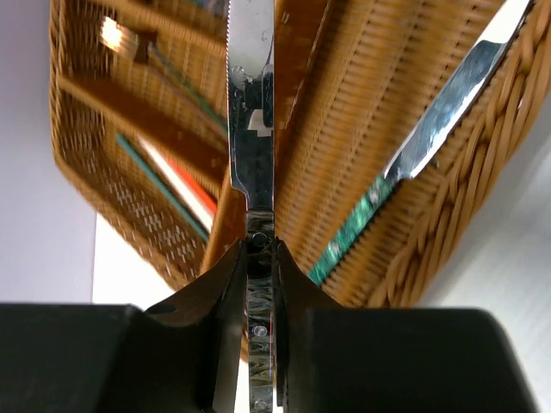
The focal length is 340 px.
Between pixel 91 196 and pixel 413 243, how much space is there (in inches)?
12.87

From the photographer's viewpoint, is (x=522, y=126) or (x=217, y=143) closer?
(x=522, y=126)

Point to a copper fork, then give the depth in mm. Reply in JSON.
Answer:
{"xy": [121, 35], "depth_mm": 334}

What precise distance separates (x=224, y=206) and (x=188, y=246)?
0.104 m

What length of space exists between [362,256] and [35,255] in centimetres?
43.9

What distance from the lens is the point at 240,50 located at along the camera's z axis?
0.365 feet

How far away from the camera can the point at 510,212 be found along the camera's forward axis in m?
0.178

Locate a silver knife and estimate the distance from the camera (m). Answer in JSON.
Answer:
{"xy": [251, 129], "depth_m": 0.118}

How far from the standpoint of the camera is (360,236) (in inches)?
8.97

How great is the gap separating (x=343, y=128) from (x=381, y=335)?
0.668 feet

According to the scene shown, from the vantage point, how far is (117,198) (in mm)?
352

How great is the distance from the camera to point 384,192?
0.204 metres

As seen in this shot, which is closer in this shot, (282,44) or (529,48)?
(529,48)

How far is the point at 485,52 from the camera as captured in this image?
0.155 meters

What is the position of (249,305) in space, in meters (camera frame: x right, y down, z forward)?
(-0.010, 0.036, 0.131)

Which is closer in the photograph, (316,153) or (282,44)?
(282,44)

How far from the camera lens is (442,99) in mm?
175

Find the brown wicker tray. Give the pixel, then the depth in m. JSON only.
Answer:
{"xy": [344, 113], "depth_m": 0.219}

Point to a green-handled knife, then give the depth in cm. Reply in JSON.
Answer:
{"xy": [430, 138], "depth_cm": 18.2}

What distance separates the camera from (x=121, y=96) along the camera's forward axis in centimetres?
34.1

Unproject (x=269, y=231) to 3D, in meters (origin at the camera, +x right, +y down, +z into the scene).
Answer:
(-0.002, 0.008, 0.130)
